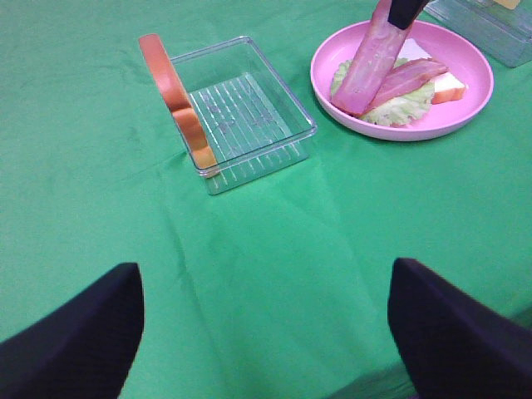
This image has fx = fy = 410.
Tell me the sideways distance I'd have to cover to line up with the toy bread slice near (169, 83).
8.0 centimeters left.
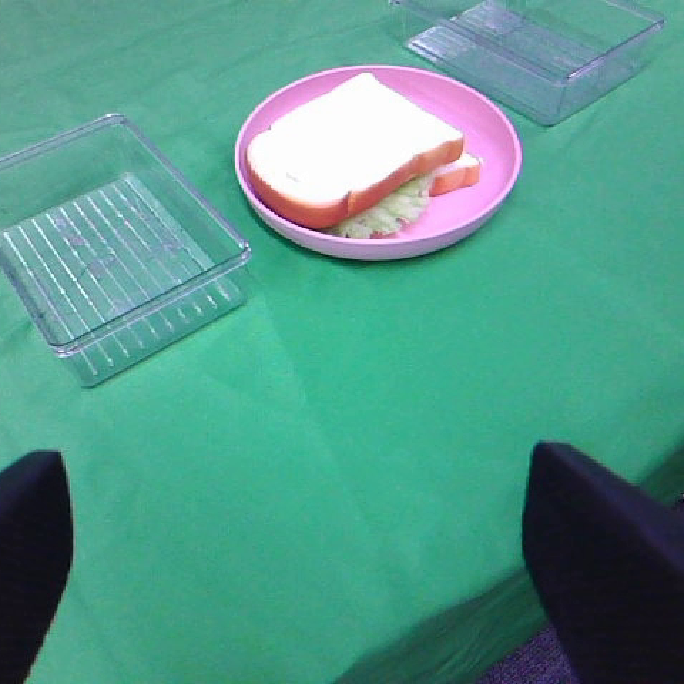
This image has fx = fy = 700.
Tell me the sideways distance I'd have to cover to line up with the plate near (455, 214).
12.1 centimeters right.
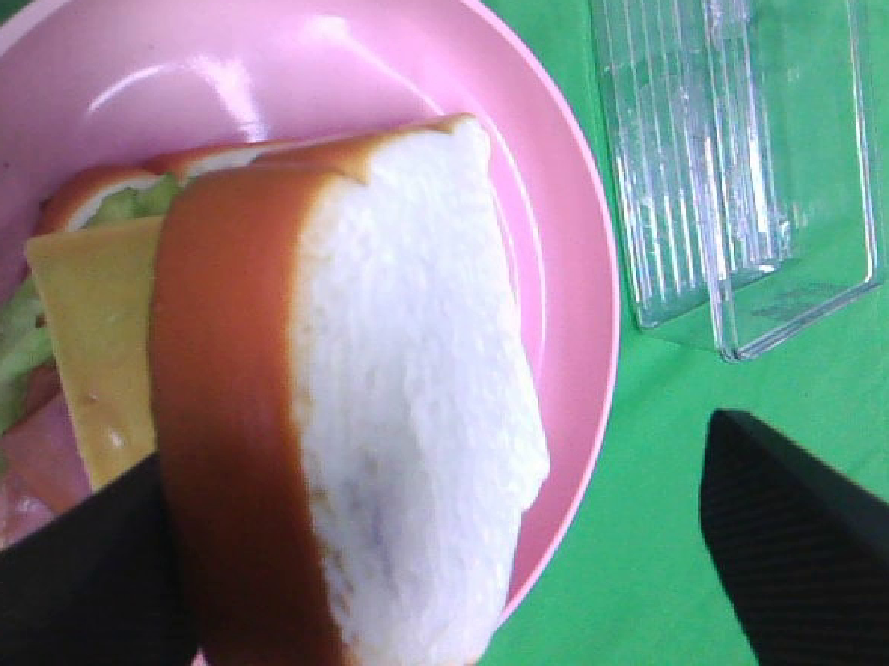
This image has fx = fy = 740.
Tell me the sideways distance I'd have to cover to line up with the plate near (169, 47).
7.4 centimeters left.
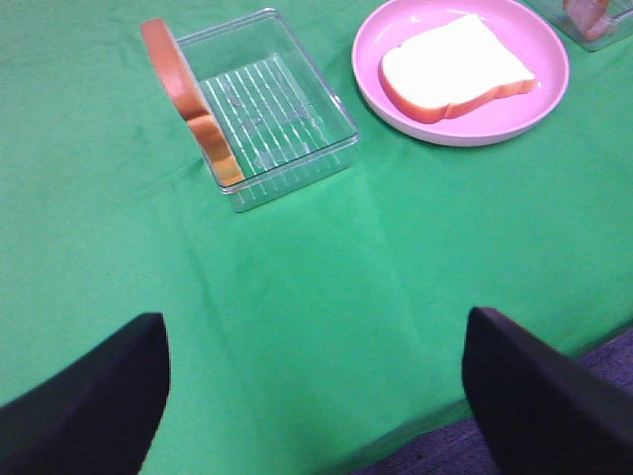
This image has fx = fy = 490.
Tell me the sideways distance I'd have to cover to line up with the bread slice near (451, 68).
14.2 centimeters right.
